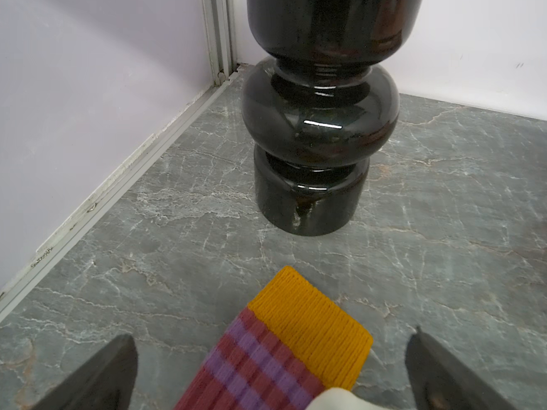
Need the farther of the maroon ribbed sock near x=252, y=382 and the spot at pixel x=81, y=228 from the camera. the spot at pixel x=81, y=228
Work out how far the maroon ribbed sock near x=252, y=382 is from the spot at pixel x=505, y=254. 20.8 centimetres
Compared with the spot at pixel x=505, y=254, is the spot at pixel x=333, y=89 closer to the camera? (yes/no) yes
